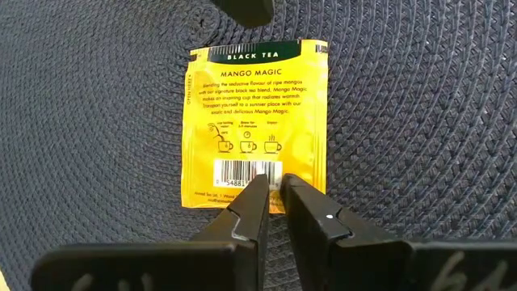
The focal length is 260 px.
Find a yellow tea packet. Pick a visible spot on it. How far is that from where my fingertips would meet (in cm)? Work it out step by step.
Where the fingertips would meet: pixel (282, 188), depth ~ 10.9 cm
Yellow tea packet: pixel (256, 124), depth ~ 10.3 cm
Ahead = object depth - fingertip depth = 10.3 - 10.9 = -0.6 cm
Right of the fingertips ~ -1.1 cm
Down from the fingertips ~ -2.6 cm
Total distance = sqrt(ahead**2 + right**2 + down**2) = sqrt((-0.6)**2 + (-1.1)**2 + (-2.6)**2) = 2.9 cm
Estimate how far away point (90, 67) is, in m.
0.14
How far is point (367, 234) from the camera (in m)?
0.06
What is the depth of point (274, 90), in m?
0.10
